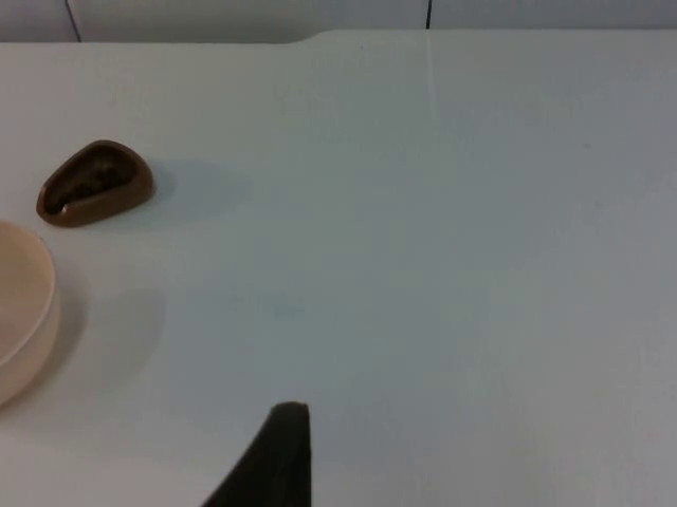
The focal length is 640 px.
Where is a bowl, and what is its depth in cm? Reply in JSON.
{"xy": [21, 318], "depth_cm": 46.9}
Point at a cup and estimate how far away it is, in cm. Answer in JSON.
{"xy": [96, 185], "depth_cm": 52.9}
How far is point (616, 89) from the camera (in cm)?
64.8
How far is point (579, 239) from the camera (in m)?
0.515
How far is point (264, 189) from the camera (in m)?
0.557
